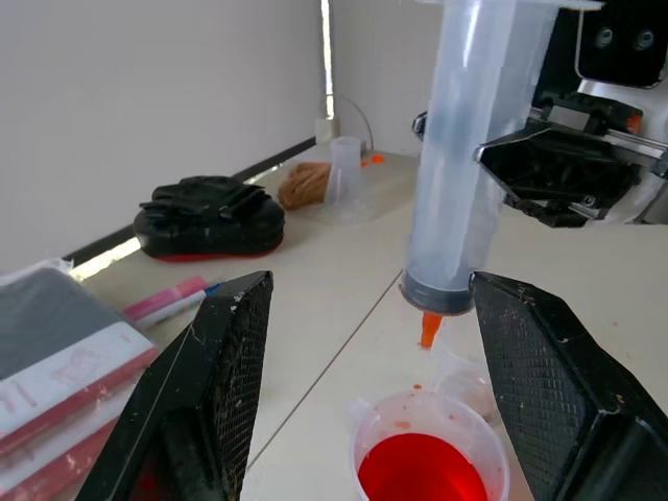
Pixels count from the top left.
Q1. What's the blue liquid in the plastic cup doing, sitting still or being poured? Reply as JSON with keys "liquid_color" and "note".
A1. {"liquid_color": "red", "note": "The liquid in the cup is red, not blue, and it looks to be sitting still with nothing visibly pouring in."}

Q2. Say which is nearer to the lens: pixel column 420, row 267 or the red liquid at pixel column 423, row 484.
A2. pixel column 420, row 267

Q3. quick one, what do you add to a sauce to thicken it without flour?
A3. A cornstarch slurry.

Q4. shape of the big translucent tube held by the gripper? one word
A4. Cylindrical

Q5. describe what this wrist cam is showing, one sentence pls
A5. Black textured gripper fingers frame a clear plastic cup of red liquid on a light tabletop, with another gripper holding a large translucent syringe-like tube above it and assorted items along the wall behind.

